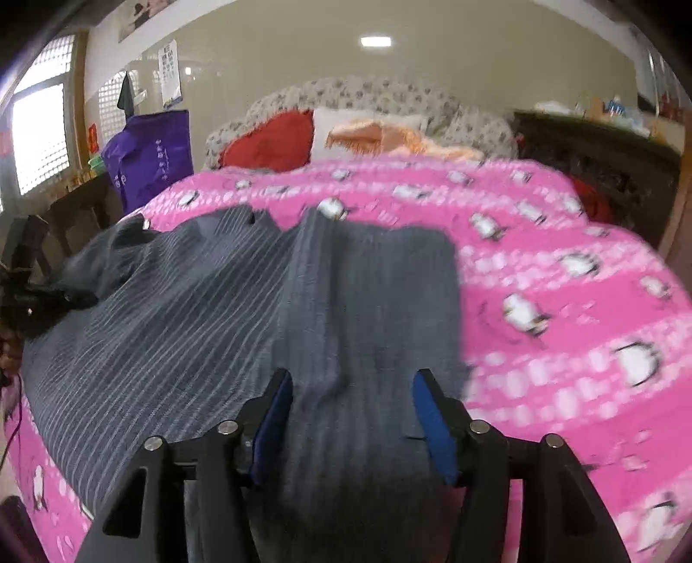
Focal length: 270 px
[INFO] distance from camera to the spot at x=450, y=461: 0.067m
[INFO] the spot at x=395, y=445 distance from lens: 0.111m
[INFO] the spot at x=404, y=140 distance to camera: 0.658m
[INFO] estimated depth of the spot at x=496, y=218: 0.287m
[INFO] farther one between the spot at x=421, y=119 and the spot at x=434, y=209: the spot at x=421, y=119
